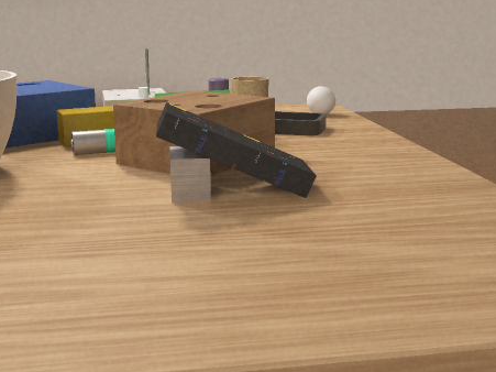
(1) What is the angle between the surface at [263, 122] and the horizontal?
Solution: 90 degrees
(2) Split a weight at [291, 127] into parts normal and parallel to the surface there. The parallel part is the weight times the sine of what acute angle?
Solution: 90 degrees
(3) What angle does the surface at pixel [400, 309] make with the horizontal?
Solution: 0 degrees
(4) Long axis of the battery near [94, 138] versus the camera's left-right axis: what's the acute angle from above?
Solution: 20 degrees
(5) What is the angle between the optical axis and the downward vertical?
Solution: 74 degrees
